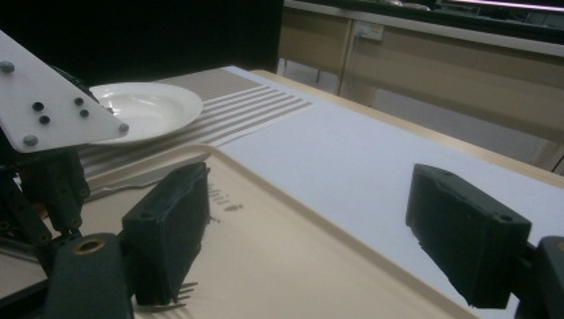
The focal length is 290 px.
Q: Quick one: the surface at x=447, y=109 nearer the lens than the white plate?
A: No
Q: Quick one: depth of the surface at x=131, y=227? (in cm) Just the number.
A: 6.1
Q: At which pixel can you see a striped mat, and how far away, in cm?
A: x=233, y=100, 54.9 centimeters
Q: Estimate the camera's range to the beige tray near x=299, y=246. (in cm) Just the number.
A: 26.3
